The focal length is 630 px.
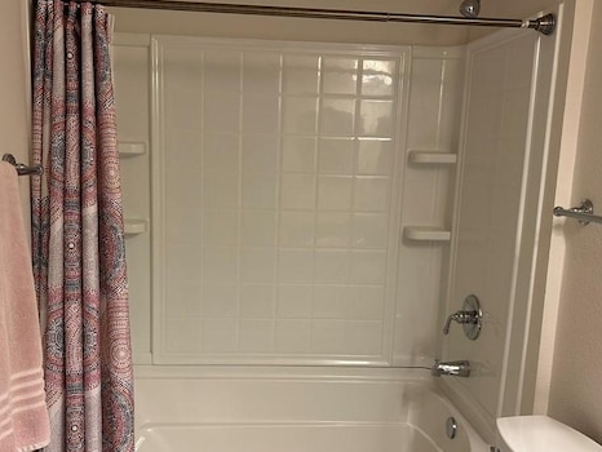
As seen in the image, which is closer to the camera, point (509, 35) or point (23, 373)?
point (23, 373)

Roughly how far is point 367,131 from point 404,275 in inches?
24.4

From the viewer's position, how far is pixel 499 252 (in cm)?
208

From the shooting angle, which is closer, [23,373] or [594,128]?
[23,373]

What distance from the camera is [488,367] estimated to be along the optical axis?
6.90 feet

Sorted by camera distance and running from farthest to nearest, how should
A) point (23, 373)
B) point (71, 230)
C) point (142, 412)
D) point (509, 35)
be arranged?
point (142, 412) > point (509, 35) > point (71, 230) > point (23, 373)

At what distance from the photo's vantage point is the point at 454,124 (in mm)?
2576

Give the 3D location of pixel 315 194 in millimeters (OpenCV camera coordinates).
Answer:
(60, -127, 2565)

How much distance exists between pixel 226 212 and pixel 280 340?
0.58 metres

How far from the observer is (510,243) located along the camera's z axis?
1.98m

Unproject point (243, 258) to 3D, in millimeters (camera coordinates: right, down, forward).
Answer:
(-235, 135, 2565)

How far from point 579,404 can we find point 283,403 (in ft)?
4.09

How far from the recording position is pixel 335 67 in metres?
2.51

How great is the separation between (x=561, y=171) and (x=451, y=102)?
91 cm

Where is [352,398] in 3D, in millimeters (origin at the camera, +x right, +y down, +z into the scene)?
(211, 714, 2582)

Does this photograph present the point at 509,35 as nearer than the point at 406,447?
Yes

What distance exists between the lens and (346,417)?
2583 mm

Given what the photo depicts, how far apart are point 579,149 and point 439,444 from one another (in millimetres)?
1226

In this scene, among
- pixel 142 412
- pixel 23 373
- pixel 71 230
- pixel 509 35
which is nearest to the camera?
pixel 23 373

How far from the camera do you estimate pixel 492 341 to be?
6.85 feet

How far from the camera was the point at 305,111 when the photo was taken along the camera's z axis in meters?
2.52

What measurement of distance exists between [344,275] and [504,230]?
771 millimetres

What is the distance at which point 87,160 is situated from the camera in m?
1.59
